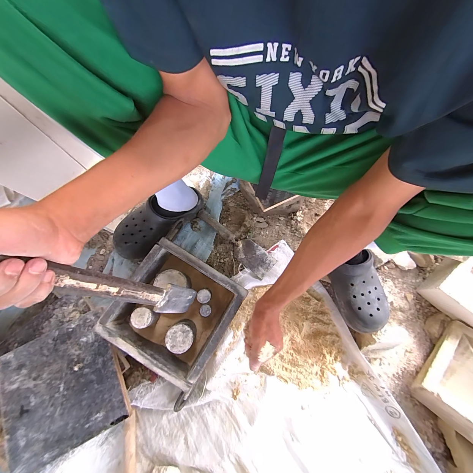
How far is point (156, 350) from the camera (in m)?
0.450
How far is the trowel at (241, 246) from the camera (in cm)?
61.1
